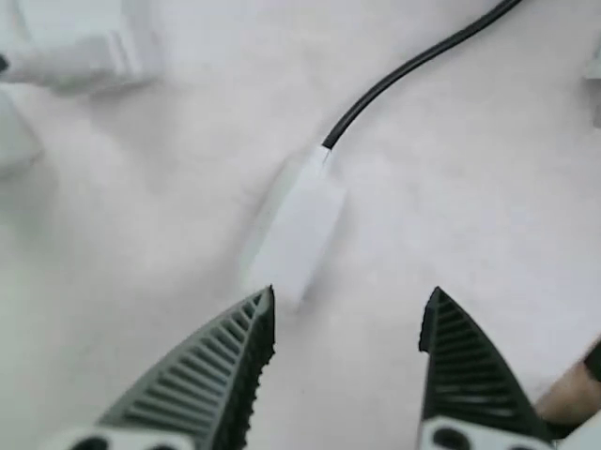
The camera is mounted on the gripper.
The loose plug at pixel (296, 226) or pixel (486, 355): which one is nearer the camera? Pixel (486, 355)
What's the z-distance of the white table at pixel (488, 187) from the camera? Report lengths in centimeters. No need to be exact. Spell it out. Seventeen centimetres
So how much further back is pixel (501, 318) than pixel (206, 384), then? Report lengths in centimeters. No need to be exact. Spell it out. Ten centimetres
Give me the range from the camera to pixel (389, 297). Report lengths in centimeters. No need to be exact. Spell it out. Nineteen centimetres
